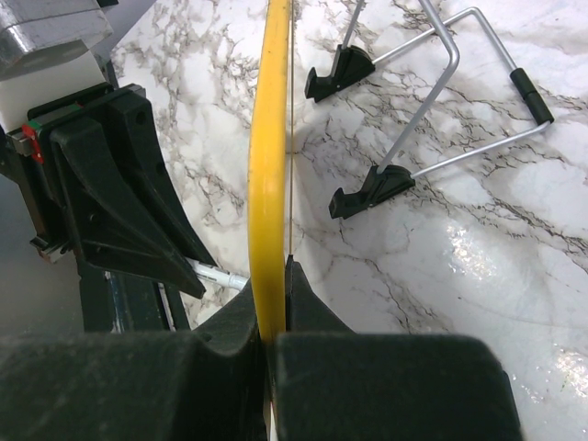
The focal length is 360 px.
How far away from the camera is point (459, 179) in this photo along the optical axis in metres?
0.289

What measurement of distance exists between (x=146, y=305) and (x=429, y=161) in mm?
344

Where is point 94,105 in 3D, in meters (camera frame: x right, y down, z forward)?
(-0.104, -0.061, 0.184)

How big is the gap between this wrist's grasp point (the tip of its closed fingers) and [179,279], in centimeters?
10.4

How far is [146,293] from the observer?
0.426 m

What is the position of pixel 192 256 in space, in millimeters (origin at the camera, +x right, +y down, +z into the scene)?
(-67, 22, 234)

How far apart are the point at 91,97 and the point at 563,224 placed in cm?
30.8

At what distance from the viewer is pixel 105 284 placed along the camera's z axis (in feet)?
1.545

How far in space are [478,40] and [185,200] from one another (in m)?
0.356

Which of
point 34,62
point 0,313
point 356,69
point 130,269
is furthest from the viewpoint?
point 0,313

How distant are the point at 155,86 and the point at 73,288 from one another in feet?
1.085

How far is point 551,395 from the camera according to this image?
22.1 cm

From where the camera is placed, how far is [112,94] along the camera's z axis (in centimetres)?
19.4

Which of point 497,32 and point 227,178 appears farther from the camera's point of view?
point 227,178

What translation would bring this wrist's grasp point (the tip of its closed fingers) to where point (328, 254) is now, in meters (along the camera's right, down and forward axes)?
(0.035, 0.009, 0.178)

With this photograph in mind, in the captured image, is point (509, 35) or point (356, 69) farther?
point (356, 69)

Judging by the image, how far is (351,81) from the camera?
14.47 inches

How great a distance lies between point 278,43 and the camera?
0.088 metres

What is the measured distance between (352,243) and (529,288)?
0.136m

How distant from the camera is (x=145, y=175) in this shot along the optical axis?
0.689 ft

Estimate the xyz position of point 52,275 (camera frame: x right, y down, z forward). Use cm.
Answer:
(-37.1, 8.0, 54.4)

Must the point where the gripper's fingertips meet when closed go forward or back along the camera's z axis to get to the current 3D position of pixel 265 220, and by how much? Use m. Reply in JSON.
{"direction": "back", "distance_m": 0.083}

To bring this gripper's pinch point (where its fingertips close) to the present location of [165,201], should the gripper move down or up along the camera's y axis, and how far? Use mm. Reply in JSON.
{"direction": "up", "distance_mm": 32}

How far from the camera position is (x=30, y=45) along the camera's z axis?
13.1 cm

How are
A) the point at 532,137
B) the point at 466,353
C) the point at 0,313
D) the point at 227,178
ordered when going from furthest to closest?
the point at 0,313
the point at 227,178
the point at 532,137
the point at 466,353

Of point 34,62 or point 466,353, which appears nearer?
point 466,353

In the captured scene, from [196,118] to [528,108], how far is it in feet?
1.273
